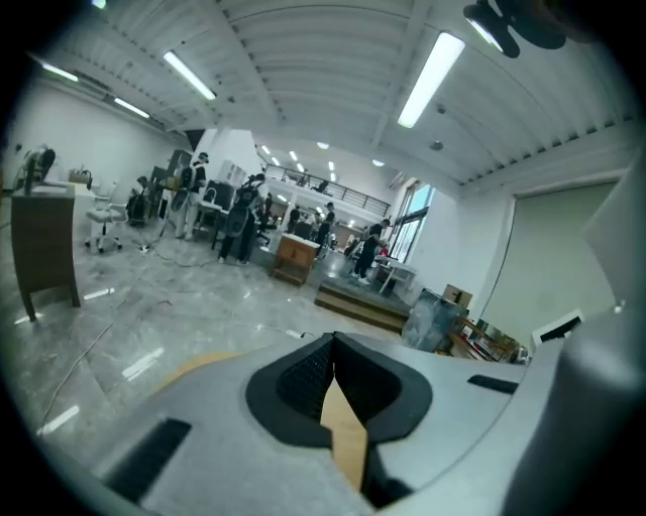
Q: Tell me the distance between the camera and point x=422, y=271.
A: ~301 centimetres
Q: Can you tell me which is farther away, point x=346, y=287 or point x=218, y=292?
A: Point x=346, y=287
Q: What is the distance between the camera and point x=322, y=133?
A: ~234 centimetres
Q: Compute the depth of point x=351, y=131 in camera coordinates.
A: ~218 centimetres
Q: Give me the range from the camera to point x=304, y=271.
A: ~258 centimetres
Q: how far away is point x=225, y=245 from the camera in this shot
A: ~218 centimetres
Q: what's the real distance point x=218, y=292 to point x=351, y=131
A: ~313 centimetres
